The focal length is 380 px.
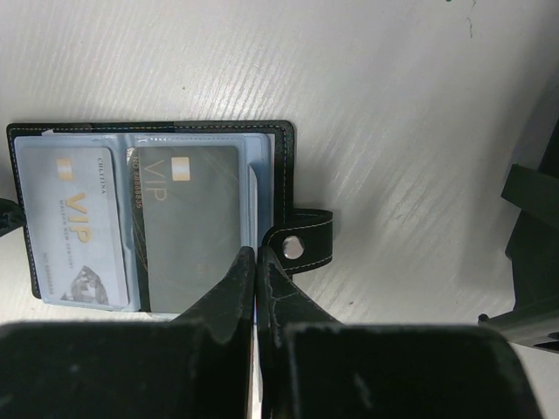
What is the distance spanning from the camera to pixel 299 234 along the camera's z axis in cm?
16.7

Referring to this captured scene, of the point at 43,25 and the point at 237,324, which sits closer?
the point at 237,324

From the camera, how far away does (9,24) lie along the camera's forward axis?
0.185m

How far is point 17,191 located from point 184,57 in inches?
4.91

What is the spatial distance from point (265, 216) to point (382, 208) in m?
0.053

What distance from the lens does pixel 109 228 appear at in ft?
0.619

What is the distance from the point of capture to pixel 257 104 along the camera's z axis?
0.564ft

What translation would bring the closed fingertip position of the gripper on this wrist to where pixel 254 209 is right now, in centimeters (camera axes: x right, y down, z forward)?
(-0.2, -1.7, 2.3)

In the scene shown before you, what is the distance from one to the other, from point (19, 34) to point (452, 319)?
0.838ft

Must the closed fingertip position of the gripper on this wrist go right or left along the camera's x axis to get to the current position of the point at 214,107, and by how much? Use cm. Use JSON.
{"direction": "left", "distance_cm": 2.1}

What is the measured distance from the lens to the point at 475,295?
0.174m

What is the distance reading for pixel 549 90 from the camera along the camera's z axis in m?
0.150

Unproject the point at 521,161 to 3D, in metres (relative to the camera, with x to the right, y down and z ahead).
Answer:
(0.098, -0.020, 0.158)

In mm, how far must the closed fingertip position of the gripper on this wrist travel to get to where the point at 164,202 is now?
59

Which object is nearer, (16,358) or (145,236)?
(16,358)

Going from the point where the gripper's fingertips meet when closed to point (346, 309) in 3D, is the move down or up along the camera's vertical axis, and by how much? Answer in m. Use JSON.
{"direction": "down", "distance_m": 0.032}

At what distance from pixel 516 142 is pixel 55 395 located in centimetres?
17.6

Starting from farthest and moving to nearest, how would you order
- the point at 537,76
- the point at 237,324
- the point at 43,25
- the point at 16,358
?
the point at 43,25, the point at 537,76, the point at 237,324, the point at 16,358

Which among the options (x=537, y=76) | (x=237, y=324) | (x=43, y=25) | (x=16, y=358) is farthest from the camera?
(x=43, y=25)

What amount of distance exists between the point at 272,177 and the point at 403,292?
0.082 meters

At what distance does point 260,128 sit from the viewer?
0.565 ft

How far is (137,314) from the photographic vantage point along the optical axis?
21.0 cm

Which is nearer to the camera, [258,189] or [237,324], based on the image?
[237,324]

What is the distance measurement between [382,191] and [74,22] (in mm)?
168

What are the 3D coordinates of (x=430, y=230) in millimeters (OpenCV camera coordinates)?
(67, 10, 171)

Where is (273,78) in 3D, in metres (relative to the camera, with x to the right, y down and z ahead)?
(-0.003, -0.058, 0.168)

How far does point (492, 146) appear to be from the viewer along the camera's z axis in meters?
0.158
